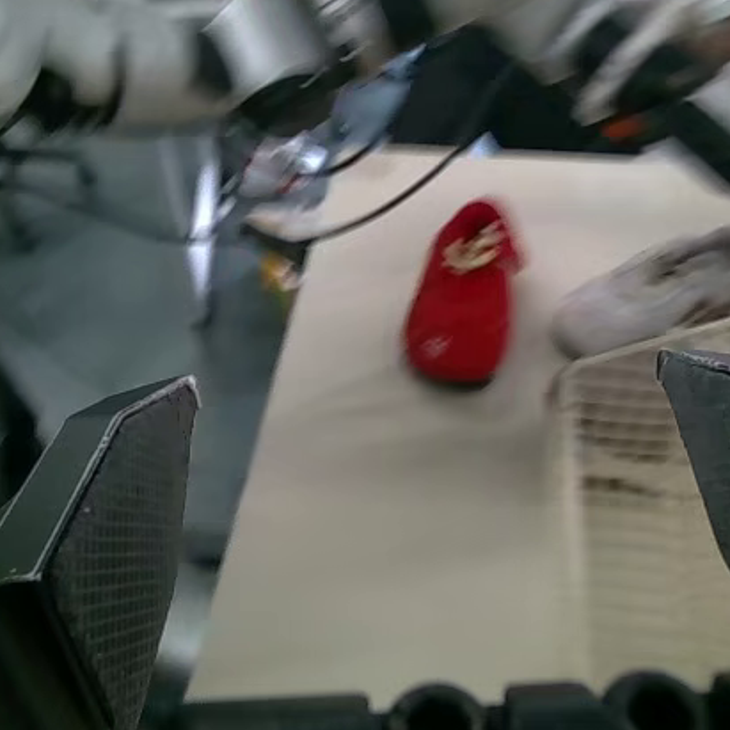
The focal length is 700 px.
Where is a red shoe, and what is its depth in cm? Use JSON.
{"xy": [459, 324], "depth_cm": 46.6}
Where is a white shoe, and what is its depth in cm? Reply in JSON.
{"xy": [688, 283], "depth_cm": 46.7}
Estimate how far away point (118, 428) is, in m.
0.076
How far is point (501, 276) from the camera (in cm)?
48.6
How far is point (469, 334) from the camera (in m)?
0.460
